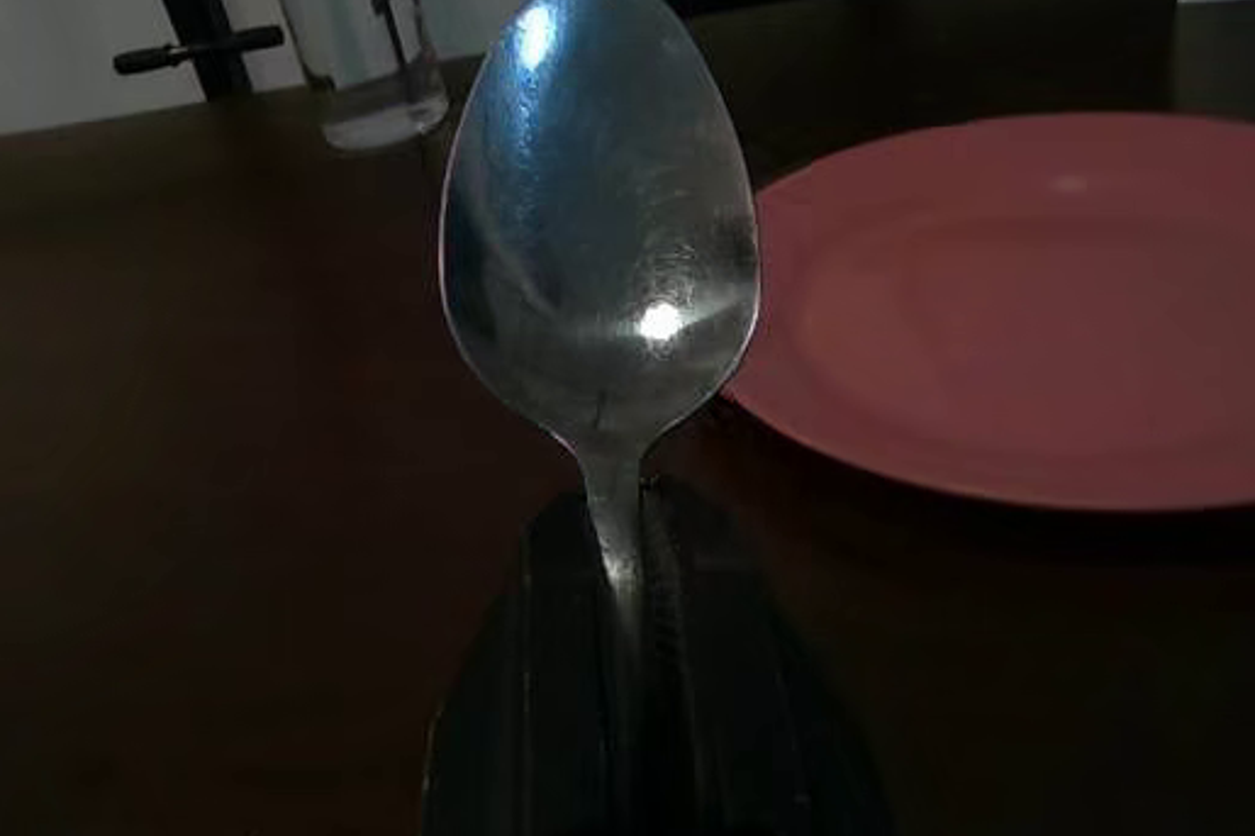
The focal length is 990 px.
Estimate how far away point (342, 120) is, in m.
0.535
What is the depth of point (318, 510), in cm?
28.5
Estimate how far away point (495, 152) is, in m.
0.124
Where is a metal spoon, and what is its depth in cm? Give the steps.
Location: (600, 215)
Opposite edges: (439, 281), (759, 281)
Span in pixels = 759 − 439 = 320 px
Real span ≈ 3.9 cm
Distance = focal length × real span / span in pixels = 990 × 3.9 / 320 = 12.1 cm
